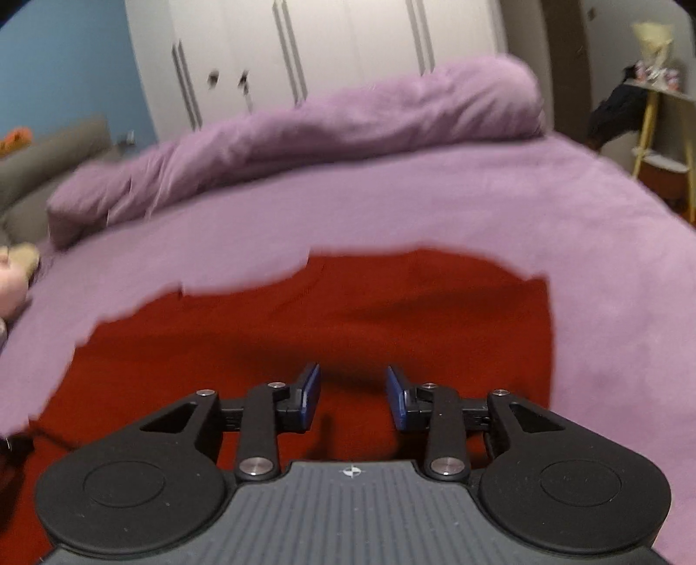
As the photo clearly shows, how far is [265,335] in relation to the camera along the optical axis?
215mm

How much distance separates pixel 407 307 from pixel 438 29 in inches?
76.61

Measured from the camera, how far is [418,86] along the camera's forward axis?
0.654m

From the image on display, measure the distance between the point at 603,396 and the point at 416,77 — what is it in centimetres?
84.5

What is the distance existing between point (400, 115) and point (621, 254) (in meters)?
0.549

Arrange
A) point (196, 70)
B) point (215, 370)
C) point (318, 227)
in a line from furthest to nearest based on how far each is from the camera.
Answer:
1. point (196, 70)
2. point (318, 227)
3. point (215, 370)

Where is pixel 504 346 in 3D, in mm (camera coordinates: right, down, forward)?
(90, 29, 175)

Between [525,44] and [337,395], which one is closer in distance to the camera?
[337,395]

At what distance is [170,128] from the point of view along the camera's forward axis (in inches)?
74.07

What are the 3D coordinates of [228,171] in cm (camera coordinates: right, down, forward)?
(-30.9, -31.1, 71.8)

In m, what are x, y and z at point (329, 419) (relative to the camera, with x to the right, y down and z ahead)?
(-0.012, 0.060, 0.151)

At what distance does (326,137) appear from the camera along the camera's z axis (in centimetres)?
62.5

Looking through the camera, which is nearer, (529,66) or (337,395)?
(337,395)

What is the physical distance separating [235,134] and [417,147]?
427 millimetres

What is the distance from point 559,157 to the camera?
1.517 ft

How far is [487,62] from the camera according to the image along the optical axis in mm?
568

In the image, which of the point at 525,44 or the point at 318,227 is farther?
the point at 525,44

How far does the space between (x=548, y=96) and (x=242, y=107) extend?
9.890 feet

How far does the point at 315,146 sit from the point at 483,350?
612 mm

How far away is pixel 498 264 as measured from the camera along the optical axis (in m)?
0.235

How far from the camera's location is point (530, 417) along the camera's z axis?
0.077m

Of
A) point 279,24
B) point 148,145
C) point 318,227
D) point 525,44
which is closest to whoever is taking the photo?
point 318,227

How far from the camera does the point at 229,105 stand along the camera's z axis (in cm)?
176.9
